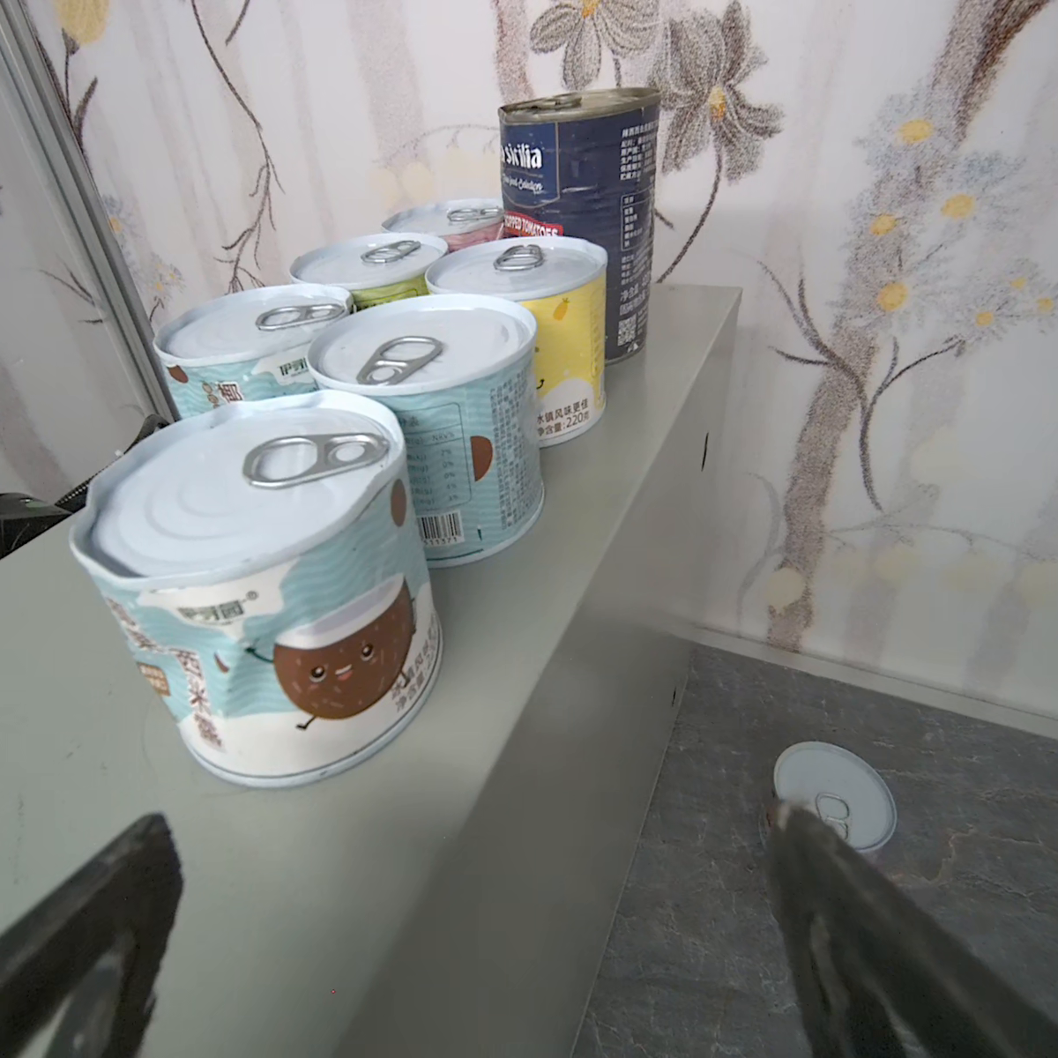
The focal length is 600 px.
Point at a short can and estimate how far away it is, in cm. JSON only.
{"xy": [376, 266], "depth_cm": 27.8}
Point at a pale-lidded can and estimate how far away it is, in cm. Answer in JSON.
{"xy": [435, 354], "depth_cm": 18.5}
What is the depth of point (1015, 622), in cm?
51.0
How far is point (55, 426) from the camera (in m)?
0.738
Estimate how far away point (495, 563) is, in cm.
19.7
